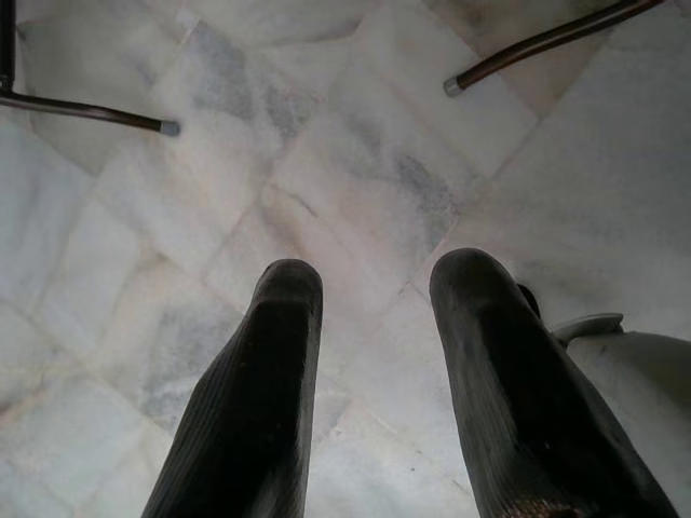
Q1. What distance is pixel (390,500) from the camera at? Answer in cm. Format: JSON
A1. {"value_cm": 67.3}

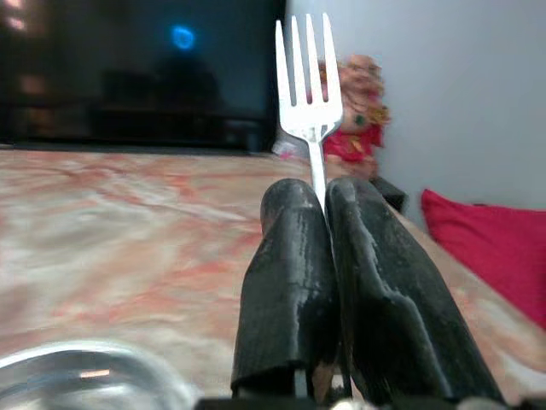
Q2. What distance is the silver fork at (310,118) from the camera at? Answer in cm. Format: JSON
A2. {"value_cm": 11.9}

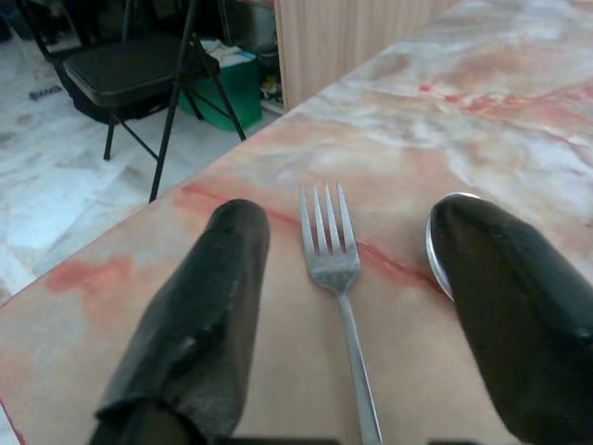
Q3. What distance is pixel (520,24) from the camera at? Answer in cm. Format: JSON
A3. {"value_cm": 35.1}

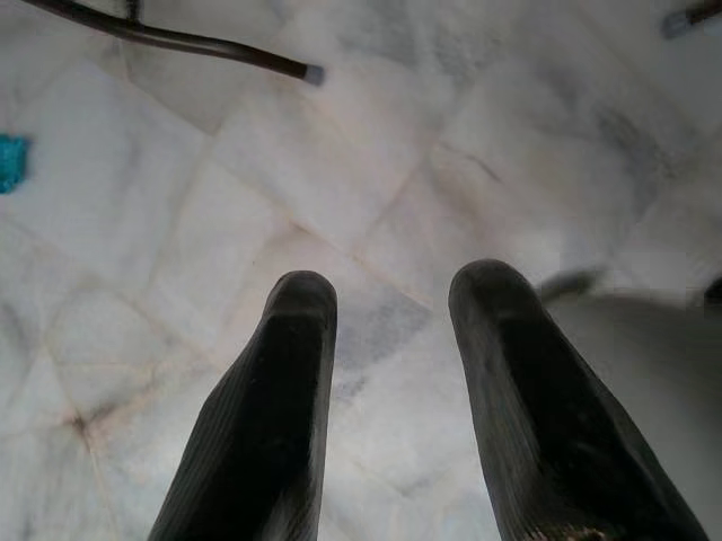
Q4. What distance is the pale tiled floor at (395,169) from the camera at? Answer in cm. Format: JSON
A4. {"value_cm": 64.8}

